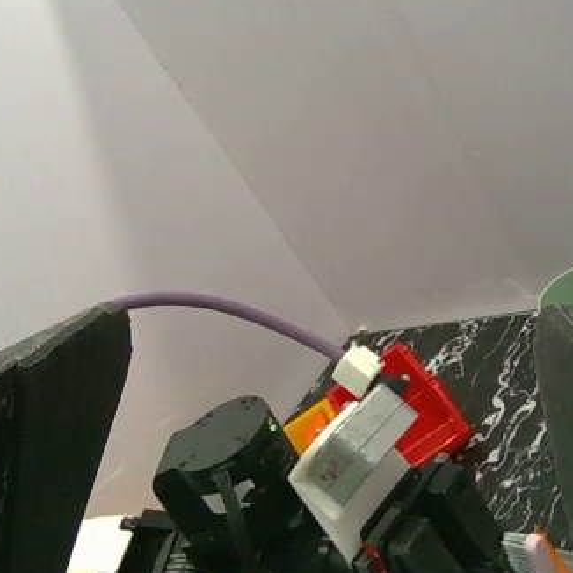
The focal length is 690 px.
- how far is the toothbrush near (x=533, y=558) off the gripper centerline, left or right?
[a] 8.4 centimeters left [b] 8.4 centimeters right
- b
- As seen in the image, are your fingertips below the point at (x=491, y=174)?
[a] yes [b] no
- a
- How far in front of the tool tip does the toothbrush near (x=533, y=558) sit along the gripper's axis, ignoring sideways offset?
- 0.5 centimeters.
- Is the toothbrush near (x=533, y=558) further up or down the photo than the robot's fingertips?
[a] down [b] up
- a
